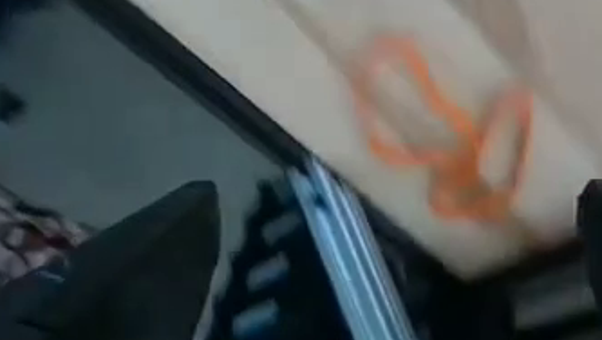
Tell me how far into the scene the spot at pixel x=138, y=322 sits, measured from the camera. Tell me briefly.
Roughly 77 millimetres.
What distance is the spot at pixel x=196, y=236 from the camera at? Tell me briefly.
Looks like 96 millimetres.
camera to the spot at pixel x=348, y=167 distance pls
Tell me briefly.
Roughly 288 millimetres from the viewpoint.
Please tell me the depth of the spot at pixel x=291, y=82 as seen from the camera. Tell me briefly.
I'd say 260 millimetres.
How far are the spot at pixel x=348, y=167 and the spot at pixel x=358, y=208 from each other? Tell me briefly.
21 millimetres or so.
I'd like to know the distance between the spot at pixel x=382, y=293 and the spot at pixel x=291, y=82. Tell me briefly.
Around 102 millimetres, point to point.
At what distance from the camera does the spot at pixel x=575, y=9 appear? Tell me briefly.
I'd estimate 203 millimetres.
